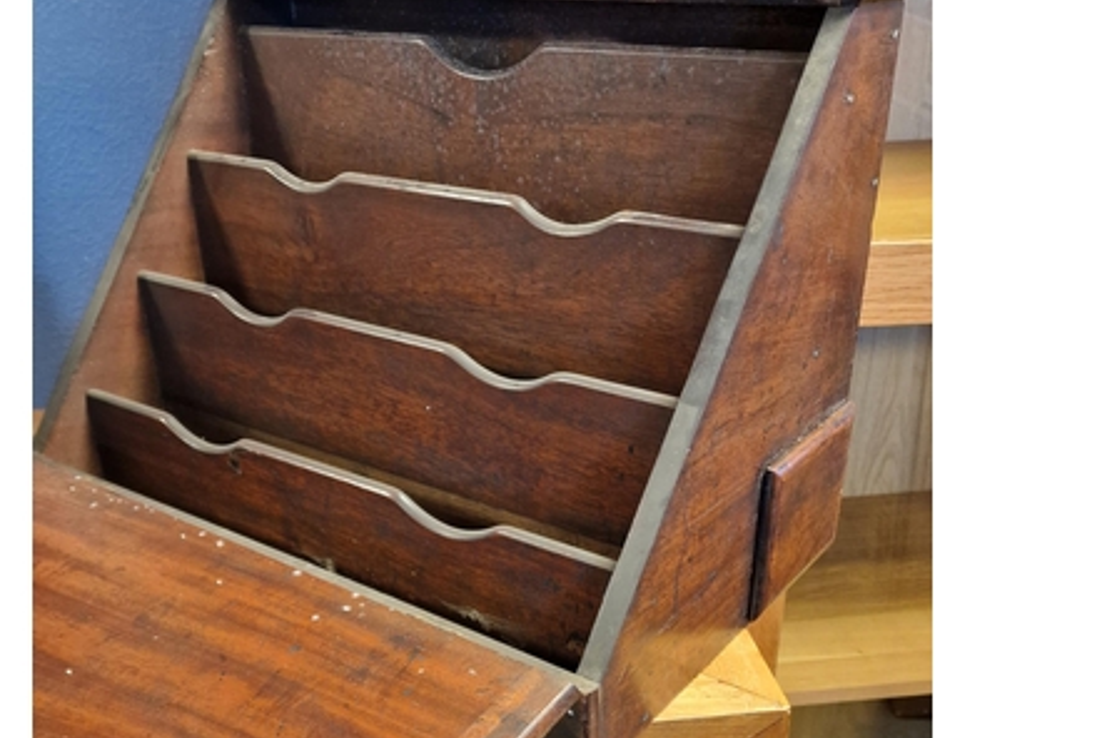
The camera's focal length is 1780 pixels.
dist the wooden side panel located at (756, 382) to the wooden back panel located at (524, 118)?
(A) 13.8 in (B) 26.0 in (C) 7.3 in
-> C
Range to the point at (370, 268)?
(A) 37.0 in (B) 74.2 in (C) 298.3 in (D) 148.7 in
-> A
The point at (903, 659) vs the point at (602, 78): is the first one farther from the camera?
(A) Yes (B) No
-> A
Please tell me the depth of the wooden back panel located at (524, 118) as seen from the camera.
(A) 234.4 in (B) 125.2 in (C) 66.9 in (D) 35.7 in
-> D
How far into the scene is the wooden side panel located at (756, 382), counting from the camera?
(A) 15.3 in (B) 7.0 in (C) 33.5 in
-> C
